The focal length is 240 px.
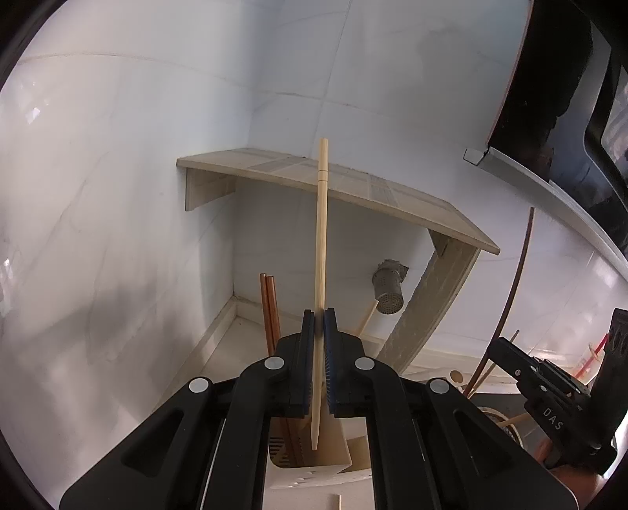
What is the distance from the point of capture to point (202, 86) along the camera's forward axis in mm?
168

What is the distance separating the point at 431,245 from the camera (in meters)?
0.328

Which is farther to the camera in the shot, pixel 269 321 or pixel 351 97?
pixel 351 97

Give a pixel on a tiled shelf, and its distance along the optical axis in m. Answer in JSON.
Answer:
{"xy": [353, 188], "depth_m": 0.194}

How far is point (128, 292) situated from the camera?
16.2cm

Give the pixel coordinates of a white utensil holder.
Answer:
(314, 467)

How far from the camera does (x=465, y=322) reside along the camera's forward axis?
1.242ft

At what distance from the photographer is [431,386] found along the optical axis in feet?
0.223

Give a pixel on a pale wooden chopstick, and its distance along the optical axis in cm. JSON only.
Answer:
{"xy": [320, 255], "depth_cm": 12.4}

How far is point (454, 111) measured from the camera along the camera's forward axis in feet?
0.786

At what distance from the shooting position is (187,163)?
0.184 m

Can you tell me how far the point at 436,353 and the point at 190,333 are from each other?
1.467ft

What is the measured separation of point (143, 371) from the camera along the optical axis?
19.1cm

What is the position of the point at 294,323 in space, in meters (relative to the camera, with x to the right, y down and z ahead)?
(-0.042, 0.116, 0.424)

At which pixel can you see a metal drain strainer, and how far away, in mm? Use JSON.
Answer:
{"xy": [389, 290], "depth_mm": 314}

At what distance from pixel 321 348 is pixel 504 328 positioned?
468 mm

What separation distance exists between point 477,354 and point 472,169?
386mm

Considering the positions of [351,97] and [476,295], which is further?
[476,295]

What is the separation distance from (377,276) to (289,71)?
1.066ft

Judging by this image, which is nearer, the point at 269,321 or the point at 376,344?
the point at 269,321

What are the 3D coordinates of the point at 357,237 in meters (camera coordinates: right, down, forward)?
(0.058, -0.031, 0.343)
